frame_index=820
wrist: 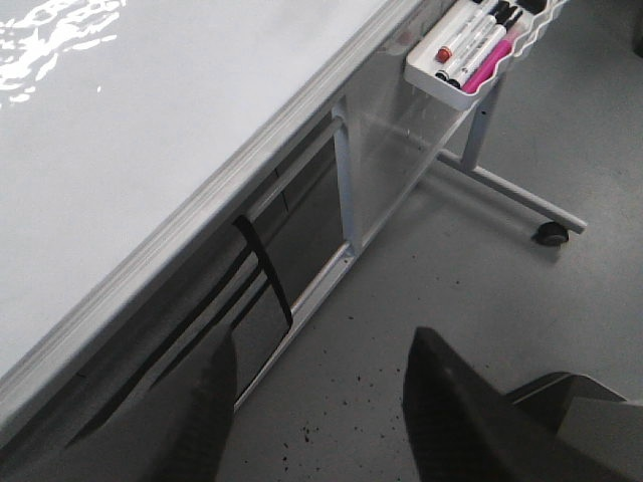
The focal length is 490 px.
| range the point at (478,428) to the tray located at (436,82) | 47.9 cm. |
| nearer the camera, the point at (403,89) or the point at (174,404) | The point at (174,404). |
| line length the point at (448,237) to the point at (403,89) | 67.0 cm. |
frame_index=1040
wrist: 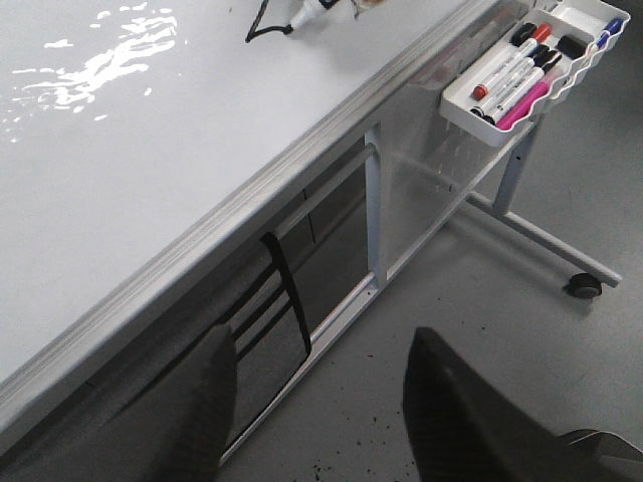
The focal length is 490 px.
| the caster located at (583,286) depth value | 110.1 cm. |
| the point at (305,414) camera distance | 101.4 cm. |
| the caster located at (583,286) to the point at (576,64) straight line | 69.5 cm. |
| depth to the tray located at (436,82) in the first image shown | 51.1 cm. |
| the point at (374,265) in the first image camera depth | 114.8 cm. |
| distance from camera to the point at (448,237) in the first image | 117.1 cm. |
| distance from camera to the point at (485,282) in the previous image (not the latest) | 111.5 cm. |
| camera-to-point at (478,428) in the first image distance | 7.5 cm. |
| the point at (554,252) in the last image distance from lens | 113.3 cm. |
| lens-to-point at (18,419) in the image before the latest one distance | 25.2 cm. |
